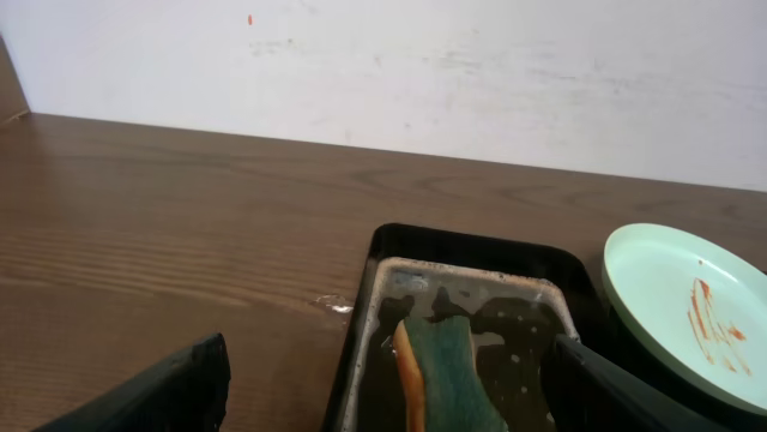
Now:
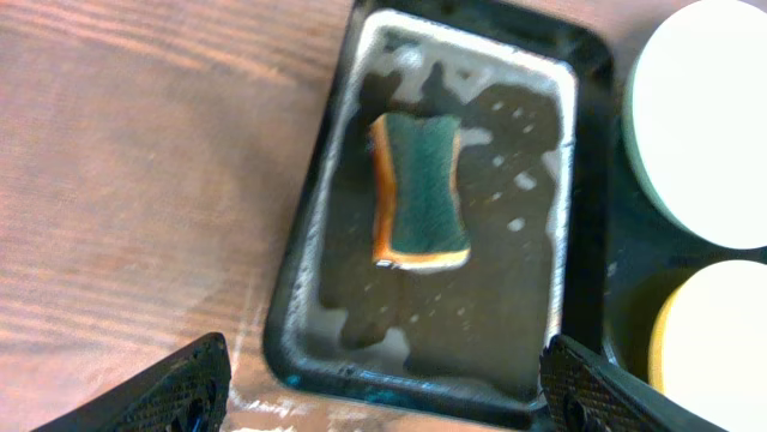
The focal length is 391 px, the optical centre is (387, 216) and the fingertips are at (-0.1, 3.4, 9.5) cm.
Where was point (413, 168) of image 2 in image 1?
[436, 361]
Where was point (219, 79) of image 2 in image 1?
[261, 312]
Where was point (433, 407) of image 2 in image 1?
out of view
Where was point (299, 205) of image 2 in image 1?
[329, 408]
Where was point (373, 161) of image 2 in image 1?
[398, 363]
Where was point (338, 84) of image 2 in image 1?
[360, 306]
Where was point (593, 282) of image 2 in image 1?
out of view
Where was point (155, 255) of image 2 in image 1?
out of view
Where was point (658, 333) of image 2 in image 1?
out of view
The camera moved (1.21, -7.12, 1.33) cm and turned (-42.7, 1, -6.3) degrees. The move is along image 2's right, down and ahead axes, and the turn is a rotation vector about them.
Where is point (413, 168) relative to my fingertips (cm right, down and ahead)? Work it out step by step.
In image 1: (436, 361)
Lens distortion: small
With the camera's turn undone = (436, 361) rotated by (42.7, -1, 6.3) degrees = (430, 60)
Shift in y = 60 − 168 = -108 px
Pixels from centre = 60 − 216 = -156 px
Depth = (focal length × move down − pixels from centre × move ahead) ÷ shift = (391 × (-7.12) − (-156) × 1.33) ÷ (-108) = (-2783.92 − (-207.48)) ÷ (-108) = -2576.44 ÷ (-108) = 23.9 cm
Right of the camera = (x − centre x) × depth ÷ focal length = (413 − 387) × 23.9 ÷ 391 = 1.6 cm
Down from the camera = (y − centre y) × depth ÷ focal length = (168 − 216) × 23.9 ÷ 391 = -2.9 cm
Offset = (right, down, depth) − fingertips = (1.6, -2.9, 23.9) − (-0.1, 3.4, 9.5) = (1.7, -6.3, 14.4) cm
Is that point where the fingertips would close? no
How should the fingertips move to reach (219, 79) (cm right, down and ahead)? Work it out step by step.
In image 1: (261, 312)
Lens distortion: small
With the camera's turn undone = (261, 312) rotated by (42.7, -1, 6.3) degrees = (244, -18)
Shift in y = -18 − 79 = -97 px
Pixels from centre = -18 − 216 = -234 px
Depth = (focal length × move down − pixels from centre × move ahead) ÷ shift = (391 × (-7.12) − (-234) × 1.33) ÷ (-97) = (-2783.92 − (-311.22)) ÷ (-97) = -2472.7 ÷ (-97) = 25.5 cm
Right of the camera = (x − centre x) × depth ÷ focal length = (219 − 387) × 25.5 ÷ 391 = -11.0 cm
Down from the camera = (y − centre y) × depth ÷ focal length = (79 − 216) × 25.5 ÷ 391 = -8.9 cm
Offset = (right, down, depth) − fingertips = (-11.0, -8.9, 25.5) − (-0.1, 3.4, 9.5) = (-10.9, -12.3, 16.0) cm
Is that point where the fingertips would close? no
